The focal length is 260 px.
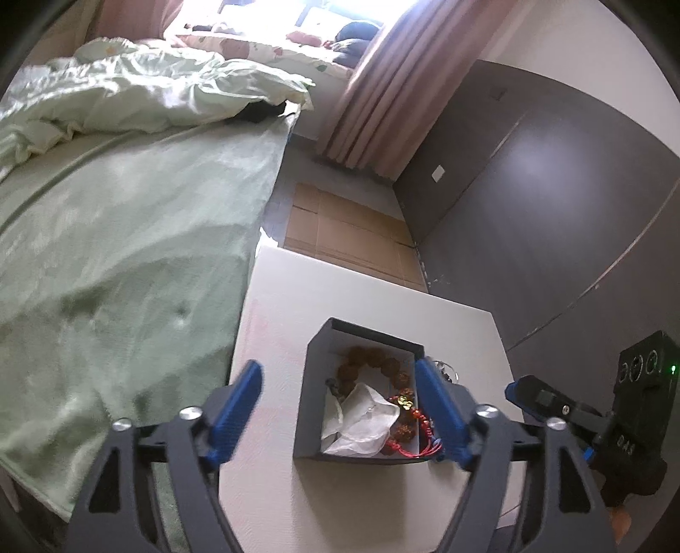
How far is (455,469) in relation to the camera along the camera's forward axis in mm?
236

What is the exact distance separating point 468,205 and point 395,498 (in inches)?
45.61

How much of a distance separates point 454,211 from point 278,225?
2.678ft

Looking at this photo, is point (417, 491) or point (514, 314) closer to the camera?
point (417, 491)

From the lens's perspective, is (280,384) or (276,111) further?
(276,111)

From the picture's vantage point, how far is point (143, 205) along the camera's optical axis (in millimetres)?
261

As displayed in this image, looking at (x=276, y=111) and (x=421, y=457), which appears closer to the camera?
(x=421, y=457)

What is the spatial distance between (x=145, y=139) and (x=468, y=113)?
58.71 inches

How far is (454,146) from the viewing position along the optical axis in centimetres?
118.5

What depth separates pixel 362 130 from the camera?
1.363m

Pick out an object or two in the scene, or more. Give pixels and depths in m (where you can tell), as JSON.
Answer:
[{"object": "red cord bracelet", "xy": [419, 445]}, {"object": "crumpled clear plastic bag", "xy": [364, 419]}, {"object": "white table", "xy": [272, 306], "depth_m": 0.271}, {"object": "dark open box", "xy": [313, 383], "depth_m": 0.205}, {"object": "bed", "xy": [128, 238], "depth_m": 0.225}]

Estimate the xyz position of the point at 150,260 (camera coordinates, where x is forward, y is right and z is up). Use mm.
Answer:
(224, -203, 33)

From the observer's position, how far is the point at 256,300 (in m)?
0.266

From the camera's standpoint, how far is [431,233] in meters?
1.271

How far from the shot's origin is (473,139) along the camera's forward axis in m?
1.046

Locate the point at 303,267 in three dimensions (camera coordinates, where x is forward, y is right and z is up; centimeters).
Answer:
(32.4, -4.7, 3.0)

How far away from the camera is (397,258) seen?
1251 millimetres

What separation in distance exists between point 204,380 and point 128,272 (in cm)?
14.1
